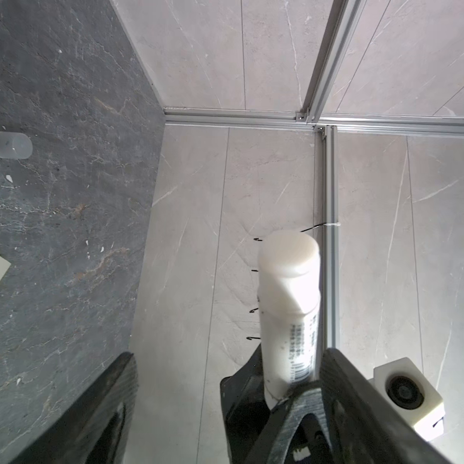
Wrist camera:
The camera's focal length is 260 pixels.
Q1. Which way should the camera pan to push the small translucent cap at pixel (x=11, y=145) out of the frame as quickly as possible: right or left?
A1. right

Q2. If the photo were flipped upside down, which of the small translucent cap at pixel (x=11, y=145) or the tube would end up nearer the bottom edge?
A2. the small translucent cap

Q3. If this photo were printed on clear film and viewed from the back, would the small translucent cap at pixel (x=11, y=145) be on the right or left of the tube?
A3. right

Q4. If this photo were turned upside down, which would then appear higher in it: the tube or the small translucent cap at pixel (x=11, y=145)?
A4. the tube

